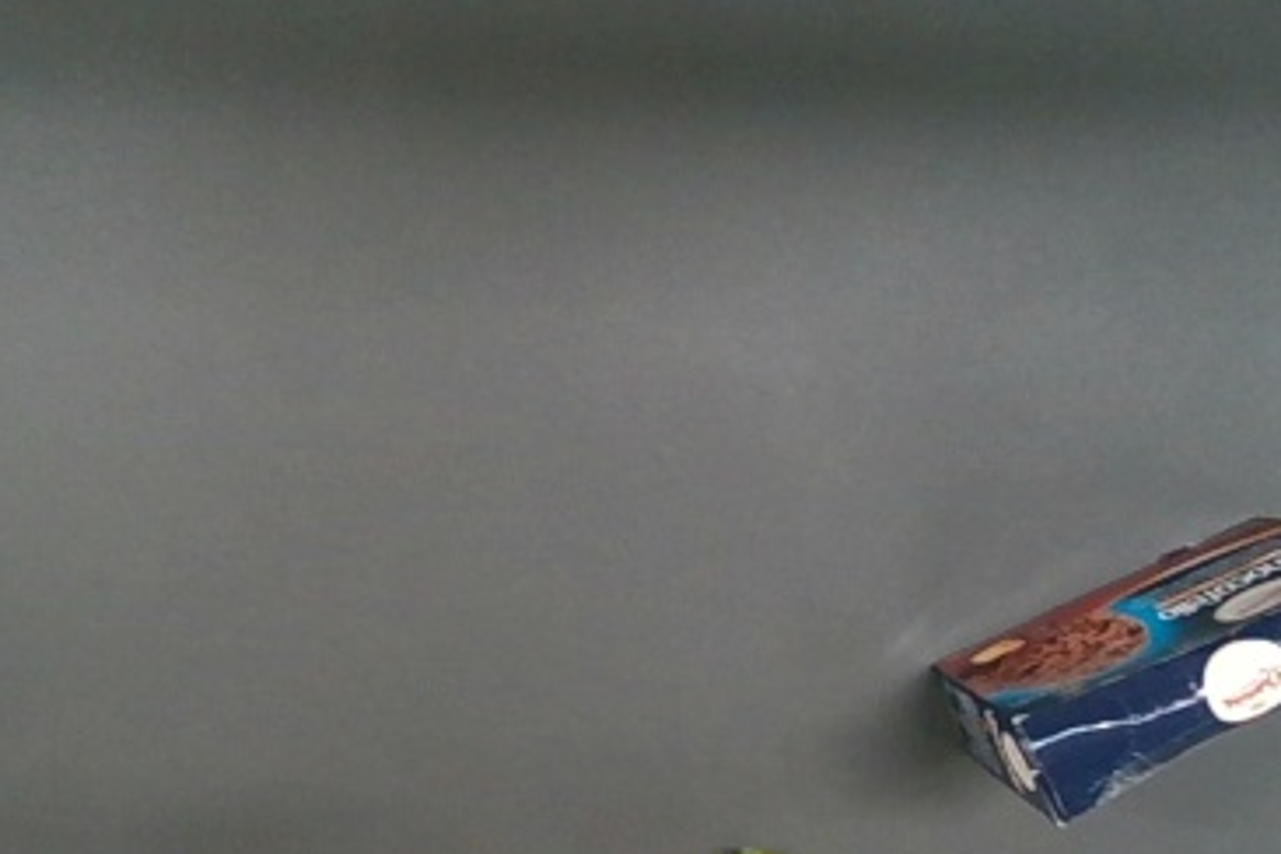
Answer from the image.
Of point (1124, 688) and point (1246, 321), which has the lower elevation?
point (1246, 321)
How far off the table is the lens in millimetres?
592 mm
